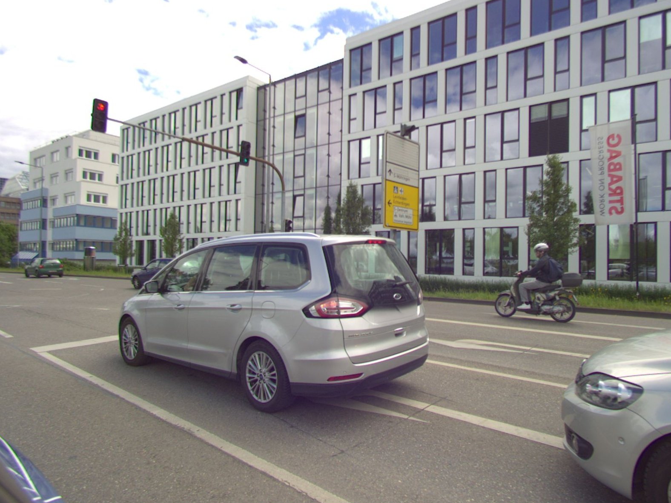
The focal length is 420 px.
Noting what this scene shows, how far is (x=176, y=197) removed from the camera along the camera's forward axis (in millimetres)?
47679

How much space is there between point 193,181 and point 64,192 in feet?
124

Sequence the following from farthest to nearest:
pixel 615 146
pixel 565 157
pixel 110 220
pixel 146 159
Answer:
pixel 110 220 → pixel 146 159 → pixel 565 157 → pixel 615 146

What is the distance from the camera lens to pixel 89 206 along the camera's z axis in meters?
67.6

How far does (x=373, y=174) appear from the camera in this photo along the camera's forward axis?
103ft

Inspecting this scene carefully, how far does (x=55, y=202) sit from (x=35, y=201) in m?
6.10

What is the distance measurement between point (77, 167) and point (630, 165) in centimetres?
7370

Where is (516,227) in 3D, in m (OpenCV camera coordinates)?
(10.92, -1.40, 25.09)

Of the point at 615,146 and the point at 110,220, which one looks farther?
the point at 110,220

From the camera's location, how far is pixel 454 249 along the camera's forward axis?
89.3ft

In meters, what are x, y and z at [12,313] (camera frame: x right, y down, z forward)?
(-8.71, 1.64, 11.91)

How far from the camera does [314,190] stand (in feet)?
122

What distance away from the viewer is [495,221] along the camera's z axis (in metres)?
25.7

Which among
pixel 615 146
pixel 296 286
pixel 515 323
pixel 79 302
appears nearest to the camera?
pixel 296 286

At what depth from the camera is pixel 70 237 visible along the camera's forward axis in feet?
218

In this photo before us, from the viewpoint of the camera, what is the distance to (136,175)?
53348 mm

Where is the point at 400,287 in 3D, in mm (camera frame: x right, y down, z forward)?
(636, 334, 4108)

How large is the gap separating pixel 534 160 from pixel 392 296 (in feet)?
78.4

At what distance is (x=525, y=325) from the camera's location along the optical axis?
8477 mm

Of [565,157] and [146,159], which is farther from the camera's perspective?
[146,159]

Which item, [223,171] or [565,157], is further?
[223,171]

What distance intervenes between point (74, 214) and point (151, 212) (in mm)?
22929

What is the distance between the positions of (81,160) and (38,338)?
72.8 meters
